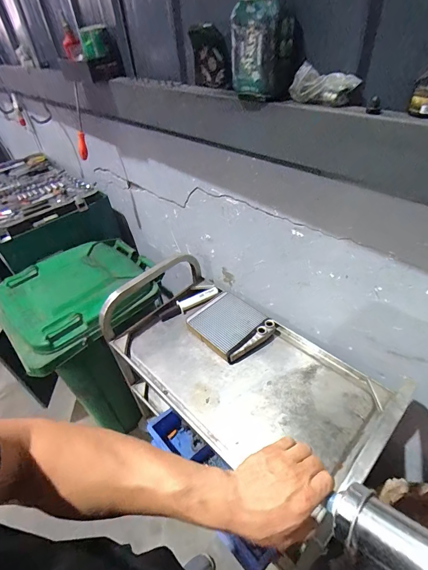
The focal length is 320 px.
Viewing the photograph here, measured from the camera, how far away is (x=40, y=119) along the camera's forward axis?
152.0 centimetres

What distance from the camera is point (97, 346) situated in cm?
104.3

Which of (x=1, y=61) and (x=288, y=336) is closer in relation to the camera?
(x=288, y=336)

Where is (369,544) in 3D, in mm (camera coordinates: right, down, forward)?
(157, 261, 318)

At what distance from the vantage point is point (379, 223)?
632mm

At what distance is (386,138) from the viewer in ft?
1.63

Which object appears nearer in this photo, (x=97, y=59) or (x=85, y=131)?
(x=97, y=59)

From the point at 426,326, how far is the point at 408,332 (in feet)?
0.15

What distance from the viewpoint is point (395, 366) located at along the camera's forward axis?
794 mm

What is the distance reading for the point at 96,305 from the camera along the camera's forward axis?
1.03m

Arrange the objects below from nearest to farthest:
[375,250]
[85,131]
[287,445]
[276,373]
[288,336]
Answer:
1. [287,445]
2. [375,250]
3. [276,373]
4. [288,336]
5. [85,131]

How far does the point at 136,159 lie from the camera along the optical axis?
4.025 feet

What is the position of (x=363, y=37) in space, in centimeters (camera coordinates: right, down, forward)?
(22.8, -37.8, 48.3)

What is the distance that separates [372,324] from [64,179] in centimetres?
143.3

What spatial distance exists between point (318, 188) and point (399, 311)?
33.0 centimetres

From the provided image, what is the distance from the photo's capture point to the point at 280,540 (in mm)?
339

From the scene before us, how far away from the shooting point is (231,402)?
84.4cm

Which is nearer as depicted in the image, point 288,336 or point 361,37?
point 361,37

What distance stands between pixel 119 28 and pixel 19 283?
0.91 meters

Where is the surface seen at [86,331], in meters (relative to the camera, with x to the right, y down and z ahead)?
(-0.411, 0.151, 1.017)

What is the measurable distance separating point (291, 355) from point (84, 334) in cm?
65.2

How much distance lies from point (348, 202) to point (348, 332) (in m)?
0.38

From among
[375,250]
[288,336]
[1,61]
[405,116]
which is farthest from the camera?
[1,61]
